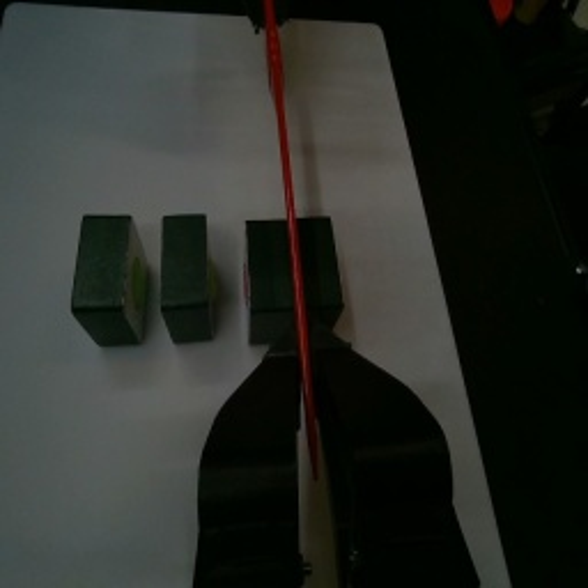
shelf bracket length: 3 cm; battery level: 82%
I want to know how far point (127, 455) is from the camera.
166 millimeters
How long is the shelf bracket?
It's 3 cm long.
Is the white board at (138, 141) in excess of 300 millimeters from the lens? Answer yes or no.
No
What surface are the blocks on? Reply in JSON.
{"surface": "white board"}
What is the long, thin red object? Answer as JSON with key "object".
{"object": "thin red stick"}
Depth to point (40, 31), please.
222 millimeters
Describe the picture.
A dark gripper and a thin red stick are seen over a white board with three dark green blocks standing in a row.
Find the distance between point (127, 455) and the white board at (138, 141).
131 millimeters
